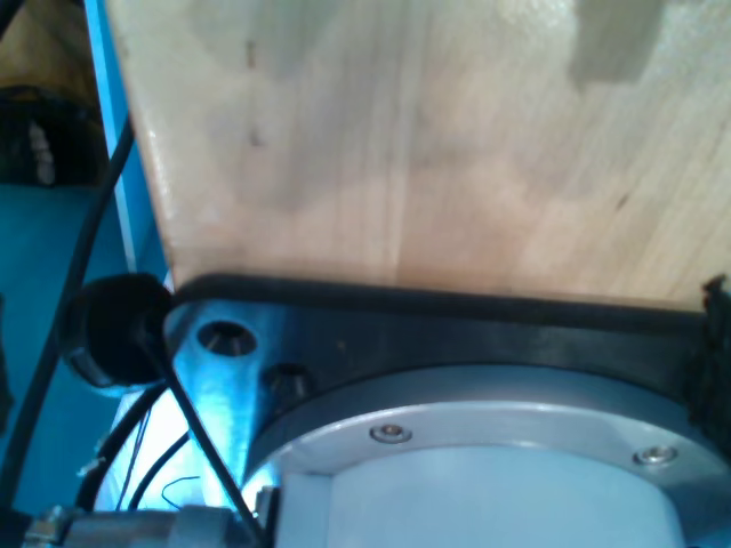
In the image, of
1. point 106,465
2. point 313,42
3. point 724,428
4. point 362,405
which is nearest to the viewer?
point 313,42

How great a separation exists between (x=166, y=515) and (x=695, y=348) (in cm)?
11.8

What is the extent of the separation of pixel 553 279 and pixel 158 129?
0.074 m

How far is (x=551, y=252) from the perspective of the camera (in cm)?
12.5

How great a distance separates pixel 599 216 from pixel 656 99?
0.023m

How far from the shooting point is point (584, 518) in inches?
5.86

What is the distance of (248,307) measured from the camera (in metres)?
0.133

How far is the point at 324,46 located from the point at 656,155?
0.054 m

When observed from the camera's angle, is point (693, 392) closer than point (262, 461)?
Yes

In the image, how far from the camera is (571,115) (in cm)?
10.4

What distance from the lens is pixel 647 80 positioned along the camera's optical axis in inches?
3.91

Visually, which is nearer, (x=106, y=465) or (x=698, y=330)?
(x=698, y=330)

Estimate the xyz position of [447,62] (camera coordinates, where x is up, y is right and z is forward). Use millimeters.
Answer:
(31, 12, 99)

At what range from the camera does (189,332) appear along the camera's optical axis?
0.459ft

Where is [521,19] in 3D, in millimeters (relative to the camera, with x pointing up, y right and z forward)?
(35, 21, 94)

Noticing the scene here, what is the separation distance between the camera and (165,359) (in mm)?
147

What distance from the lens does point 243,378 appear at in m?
0.150

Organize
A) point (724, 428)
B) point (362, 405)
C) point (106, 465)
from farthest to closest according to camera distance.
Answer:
point (106, 465) > point (362, 405) > point (724, 428)

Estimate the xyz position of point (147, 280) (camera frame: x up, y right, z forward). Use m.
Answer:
(0.000, -0.047, 0.153)

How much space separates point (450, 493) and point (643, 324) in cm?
5.1

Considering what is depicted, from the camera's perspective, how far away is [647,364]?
0.138 meters

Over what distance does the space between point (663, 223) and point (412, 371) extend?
0.055 meters

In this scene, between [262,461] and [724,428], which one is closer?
[724,428]
